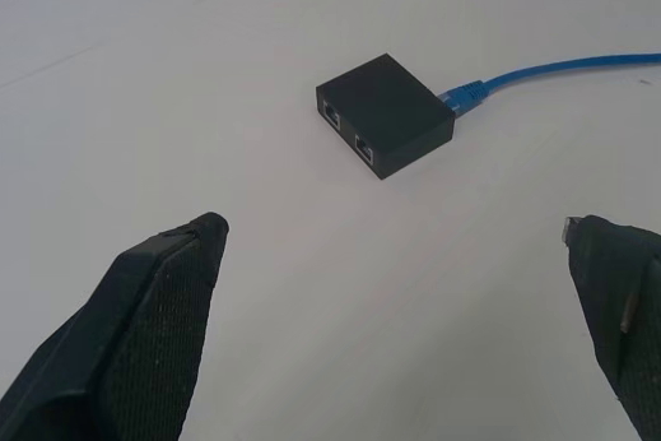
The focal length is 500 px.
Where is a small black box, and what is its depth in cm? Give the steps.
Pixel: (390, 119)
Edge pixels: (349, 73), (425, 154)
Apparent span = sqrt((425 - 349)^2 + (154 - 73)^2) = 111 px
Actual span: about 5.6 cm
Distance = focal length * actual span / apparent span = 500 * 5.6 / 111 = 25.2 cm
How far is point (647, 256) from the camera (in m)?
0.074
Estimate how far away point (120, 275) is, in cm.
7.2
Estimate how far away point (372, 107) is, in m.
0.242
